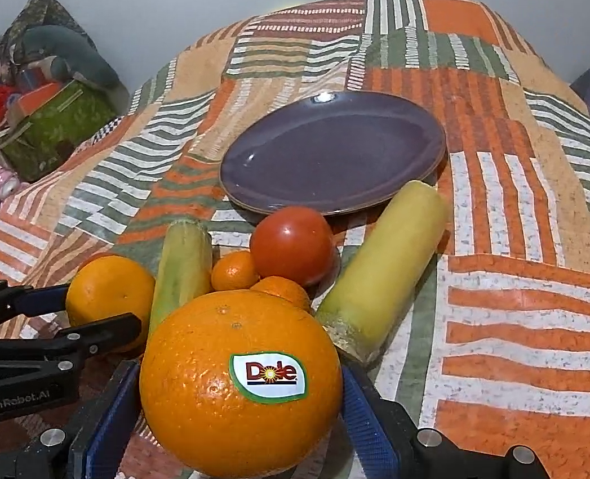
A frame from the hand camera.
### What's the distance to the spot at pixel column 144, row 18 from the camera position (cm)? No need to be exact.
Somewhere near 118 cm.

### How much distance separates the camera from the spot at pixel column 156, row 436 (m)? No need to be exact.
About 0.08 m.

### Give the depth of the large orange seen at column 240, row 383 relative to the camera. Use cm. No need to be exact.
Around 8 cm.

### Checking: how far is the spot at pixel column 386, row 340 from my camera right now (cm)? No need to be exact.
Estimated at 17 cm.

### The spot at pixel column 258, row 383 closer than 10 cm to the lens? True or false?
True

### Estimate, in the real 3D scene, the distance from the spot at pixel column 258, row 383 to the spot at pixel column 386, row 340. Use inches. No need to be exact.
Just about 4 in.

